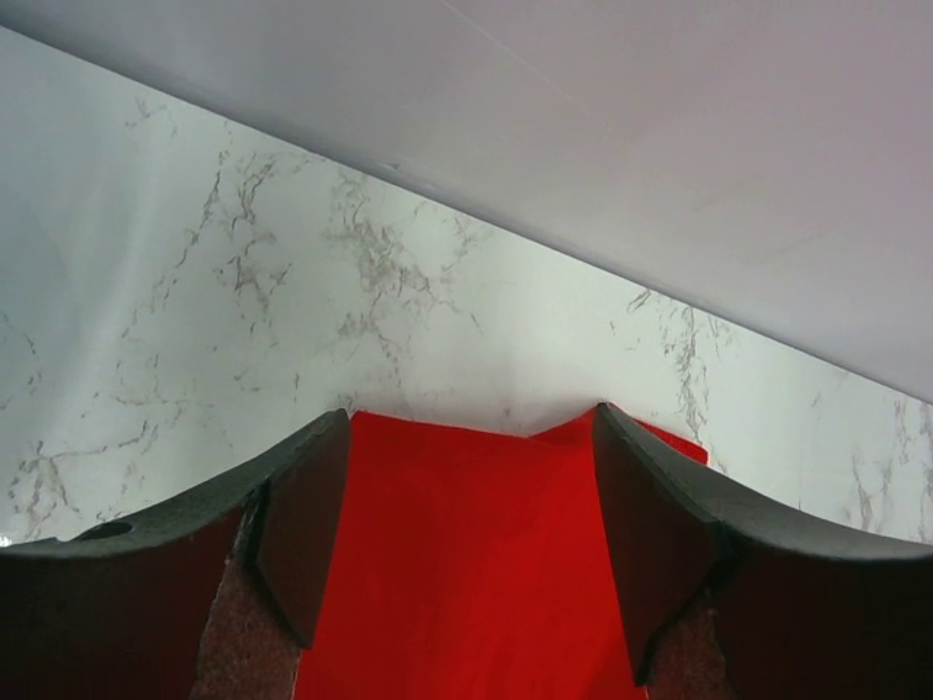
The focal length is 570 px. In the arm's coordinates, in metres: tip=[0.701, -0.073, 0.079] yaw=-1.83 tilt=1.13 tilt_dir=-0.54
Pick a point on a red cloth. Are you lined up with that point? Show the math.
Red cloth: pixel (471, 589)
Where the gripper would land, going straight down: (387, 431)
Error right in the image ≈ 0.035 m
Error up in the image ≈ -0.056 m
Image right, in the arm's axes = (cos(yaw), sin(yaw)) = (cos(-1.83), sin(-1.83)) = (-0.256, -0.967)
Image up, in the arm's axes = (-sin(yaw), cos(yaw)) = (0.967, -0.256)
Move = error right × image right + error up × image up = 0.035 × (-0.256, -0.967) + (-0.056) × (0.967, -0.256) = (-0.063, -0.020) m
Goal = tip + move = (0.701, -0.073) + (-0.063, -0.020) = (0.638, -0.093) m
Length of the move = √((-0.063)² + (-0.020)²) = 0.066 m
Lined up (within 0.02 m)? 0.066 ≥ 0.02, so no
